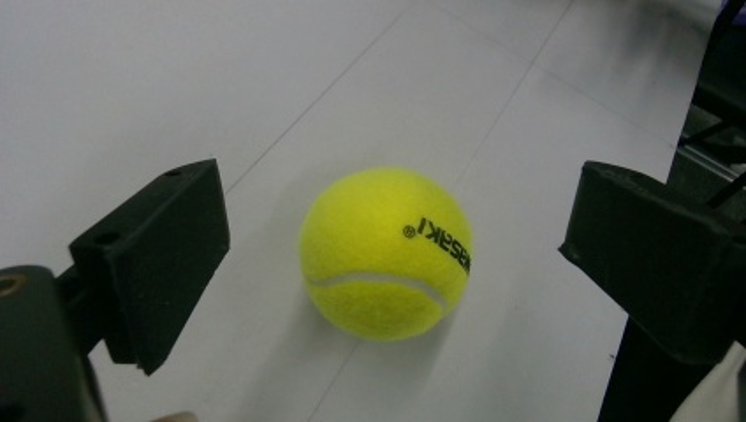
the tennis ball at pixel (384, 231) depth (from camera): 12.1 cm
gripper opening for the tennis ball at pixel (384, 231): 6.0 cm
